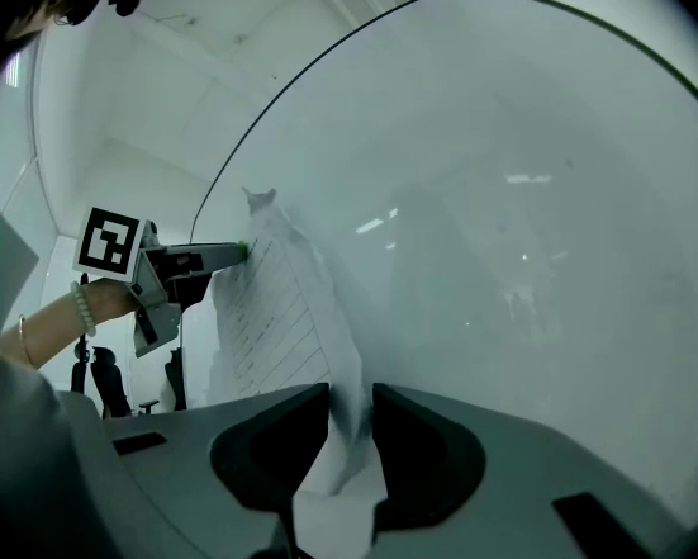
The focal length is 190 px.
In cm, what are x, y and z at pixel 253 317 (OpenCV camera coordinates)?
(-10.1, 3.9, 18.8)

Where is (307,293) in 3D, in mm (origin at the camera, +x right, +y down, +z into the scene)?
(-32, 11, 145)

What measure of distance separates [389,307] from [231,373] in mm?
227

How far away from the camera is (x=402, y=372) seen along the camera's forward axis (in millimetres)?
94

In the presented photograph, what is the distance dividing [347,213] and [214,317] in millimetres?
314

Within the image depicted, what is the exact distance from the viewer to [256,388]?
0.535 ft

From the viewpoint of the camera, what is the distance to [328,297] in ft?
0.44

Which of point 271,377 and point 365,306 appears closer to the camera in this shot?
point 365,306

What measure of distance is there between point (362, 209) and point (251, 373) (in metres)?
0.19

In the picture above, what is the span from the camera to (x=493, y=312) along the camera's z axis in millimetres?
73

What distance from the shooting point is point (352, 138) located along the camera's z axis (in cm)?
15.7

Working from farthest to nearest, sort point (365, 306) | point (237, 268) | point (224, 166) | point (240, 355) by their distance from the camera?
1. point (224, 166)
2. point (237, 268)
3. point (240, 355)
4. point (365, 306)

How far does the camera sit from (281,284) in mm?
165

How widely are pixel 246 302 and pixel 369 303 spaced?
16.1cm

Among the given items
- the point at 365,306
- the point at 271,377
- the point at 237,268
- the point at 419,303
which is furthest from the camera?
the point at 237,268

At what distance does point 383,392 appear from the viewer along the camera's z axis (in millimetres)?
84

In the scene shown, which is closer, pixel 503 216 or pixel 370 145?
pixel 503 216

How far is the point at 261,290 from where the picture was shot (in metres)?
0.19

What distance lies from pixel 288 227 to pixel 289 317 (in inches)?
3.47

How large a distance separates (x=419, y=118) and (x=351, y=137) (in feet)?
0.22

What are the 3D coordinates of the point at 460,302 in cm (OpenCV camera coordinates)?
(5.3, 1.0, 8.3)

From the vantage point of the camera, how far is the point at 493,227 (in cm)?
8.0

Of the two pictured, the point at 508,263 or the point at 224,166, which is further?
the point at 224,166
